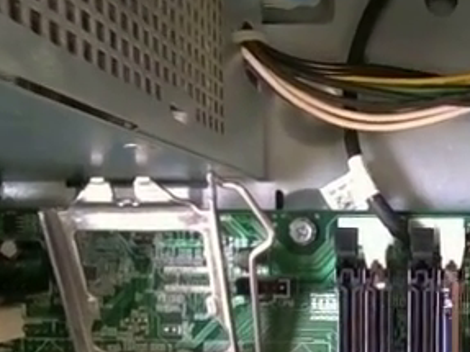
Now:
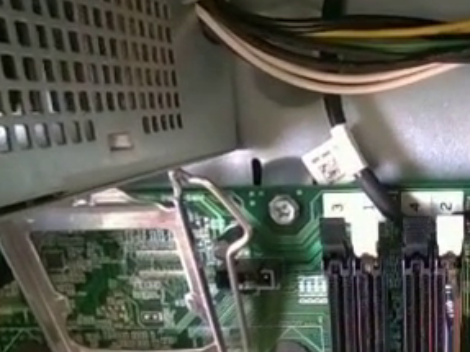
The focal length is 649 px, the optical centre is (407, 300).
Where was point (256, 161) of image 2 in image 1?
[279, 192]
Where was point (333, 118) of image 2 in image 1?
[351, 152]
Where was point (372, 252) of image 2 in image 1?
[381, 263]
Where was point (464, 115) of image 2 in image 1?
[465, 158]
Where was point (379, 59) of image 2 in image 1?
[393, 100]
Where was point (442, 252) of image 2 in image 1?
[445, 263]
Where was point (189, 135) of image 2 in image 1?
[228, 147]
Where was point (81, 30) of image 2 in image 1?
[160, 15]
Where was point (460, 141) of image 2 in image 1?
[462, 179]
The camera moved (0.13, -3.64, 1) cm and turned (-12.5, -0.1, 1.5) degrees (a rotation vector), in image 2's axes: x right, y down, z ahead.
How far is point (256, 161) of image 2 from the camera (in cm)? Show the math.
Same point in image 1: (279, 192)
Lens distortion: small
Without the rotation = (279, 192) rotated by (12.5, 0.1, -1.5) degrees = (267, 42)
Disparity in y = 42 - 161 = -119 px
Pixels from centre = 42 - 300 = -258 px
Depth = (focal length * move down - pixels from centre * move ahead) / disparity = (649 * (-3.64) - (-258) * 1) / (-119) = (-2362.36 - (-258)) / (-119) = -2104.36 / (-119) = 17.7 cm
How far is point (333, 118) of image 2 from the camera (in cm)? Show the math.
Same point in image 1: (351, 152)
Lens distortion: small
Without the rotation = (351, 152) rotated by (12.5, 0.1, -1.5) degrees = (342, -6)
Disparity in y = -6 - 118 = -124 px
Pixels from centre = -6 - 300 = -306 px
Depth = (focal length * move down - pixels from centre * move ahead) / disparity = (649 * (-3.64) - (-306) * 1) / (-124) = (-2362.36 - (-306)) / (-124) = -2056.36 / (-124) = 16.6 cm
